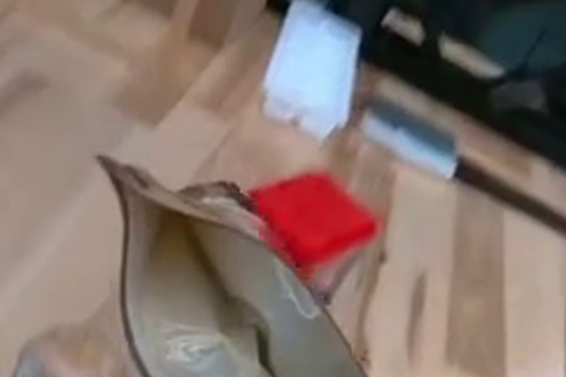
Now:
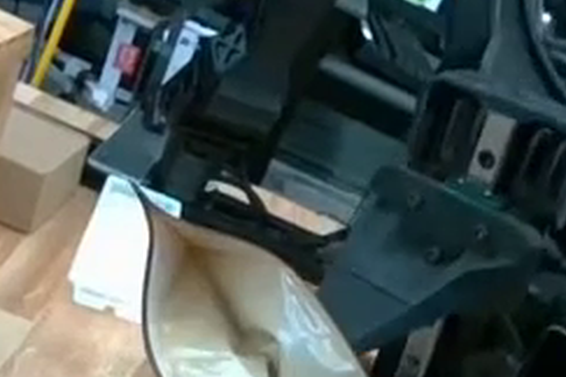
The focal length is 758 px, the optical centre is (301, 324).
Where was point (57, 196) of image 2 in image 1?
[248, 16]
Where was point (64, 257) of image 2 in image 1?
[253, 72]
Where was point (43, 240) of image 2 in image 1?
[235, 55]
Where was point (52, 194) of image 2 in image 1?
[245, 13]
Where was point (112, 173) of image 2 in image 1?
out of view
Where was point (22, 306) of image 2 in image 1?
[220, 109]
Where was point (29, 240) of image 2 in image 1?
[224, 53]
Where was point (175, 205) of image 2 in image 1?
[354, 35]
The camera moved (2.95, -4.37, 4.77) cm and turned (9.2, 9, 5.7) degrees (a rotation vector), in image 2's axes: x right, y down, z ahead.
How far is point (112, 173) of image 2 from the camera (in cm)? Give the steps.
Same point in image 1: out of view, so can't triangulate
Depth: about 67.1 cm
